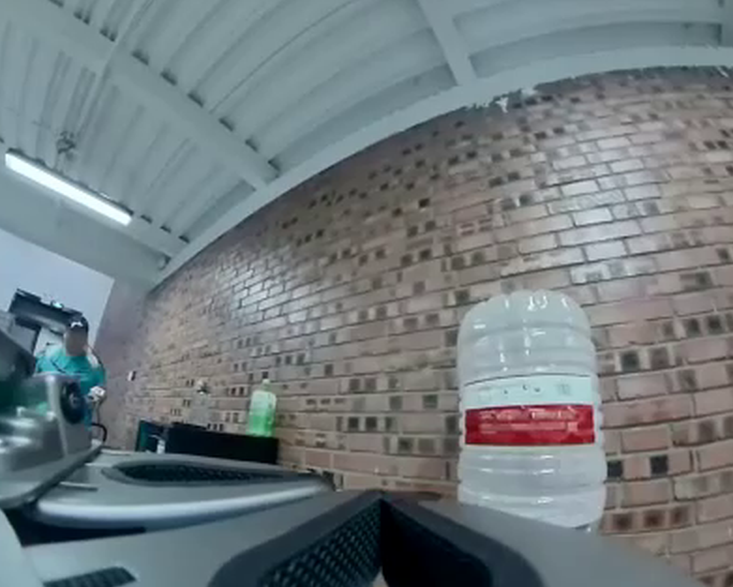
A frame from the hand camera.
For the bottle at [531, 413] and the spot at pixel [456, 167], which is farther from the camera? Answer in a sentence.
Comparing how far the bottle at [531, 413] and the spot at pixel [456, 167] are from the camera, the farther is the spot at pixel [456, 167].
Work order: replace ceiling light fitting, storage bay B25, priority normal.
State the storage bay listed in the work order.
Bay B25
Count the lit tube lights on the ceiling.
One light
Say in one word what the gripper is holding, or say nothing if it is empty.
Nothing
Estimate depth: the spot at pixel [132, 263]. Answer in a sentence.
The spot at pixel [132, 263] has a depth from the camera of 272.8 centimetres.
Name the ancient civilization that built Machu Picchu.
Machu Picchu was built by the Inca civilization.
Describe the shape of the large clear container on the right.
Roughly cylindrical with ridges
